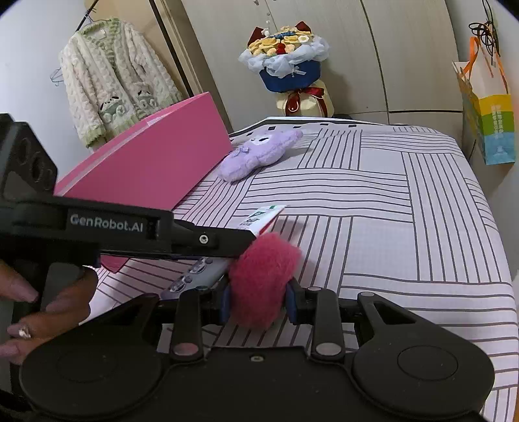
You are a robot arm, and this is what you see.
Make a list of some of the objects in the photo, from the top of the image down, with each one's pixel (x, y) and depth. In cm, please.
1. flower bouquet: [289, 59], 56.5 cm
2. white knit cardigan: [114, 80], 82.6 cm
3. purple plush toy: [265, 148], 29.3 cm
4. pink box: [155, 163], 27.8 cm

